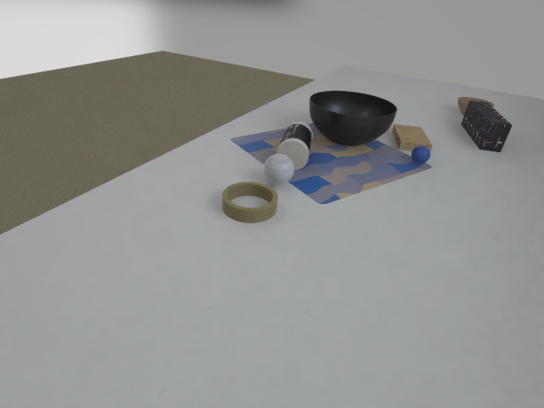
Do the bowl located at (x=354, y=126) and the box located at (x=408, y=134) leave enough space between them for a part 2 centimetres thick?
Yes.
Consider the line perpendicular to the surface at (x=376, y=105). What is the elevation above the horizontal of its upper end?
Approximately 8 degrees.
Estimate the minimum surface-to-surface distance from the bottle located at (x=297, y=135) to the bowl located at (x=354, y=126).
Approximately 2 centimetres.
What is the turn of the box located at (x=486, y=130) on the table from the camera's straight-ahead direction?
Approximately 9 degrees.
